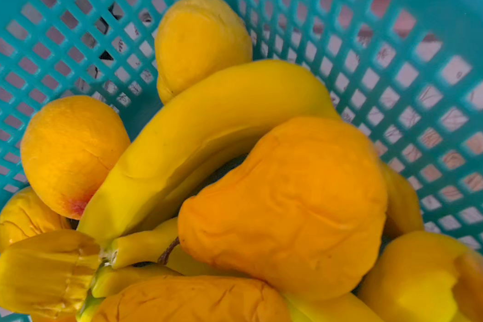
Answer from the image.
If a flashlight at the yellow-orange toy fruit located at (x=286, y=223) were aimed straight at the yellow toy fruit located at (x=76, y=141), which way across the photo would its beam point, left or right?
left

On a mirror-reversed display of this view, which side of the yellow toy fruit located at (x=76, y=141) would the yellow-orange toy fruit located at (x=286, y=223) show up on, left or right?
left

